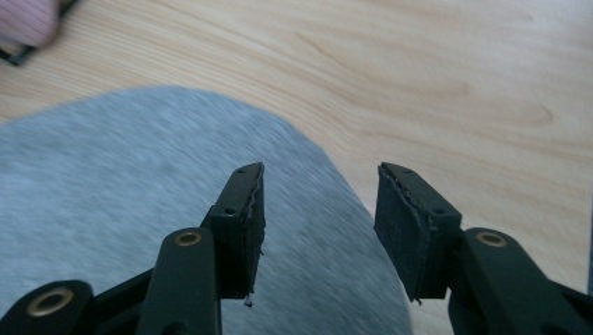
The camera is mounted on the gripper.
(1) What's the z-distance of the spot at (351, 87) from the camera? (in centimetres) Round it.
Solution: The spot at (351, 87) sits about 16 cm away.
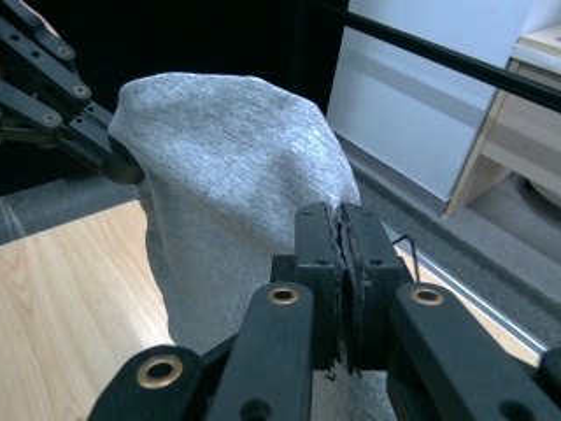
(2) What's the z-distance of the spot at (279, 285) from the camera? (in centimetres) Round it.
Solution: The spot at (279, 285) sits about 7 cm away.
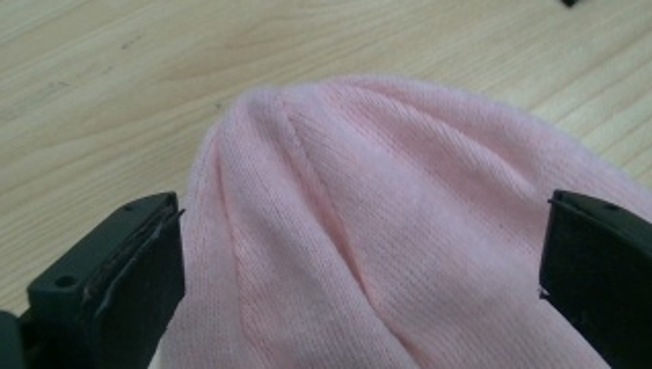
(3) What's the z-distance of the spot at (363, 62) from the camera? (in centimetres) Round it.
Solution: The spot at (363, 62) sits about 20 cm away.
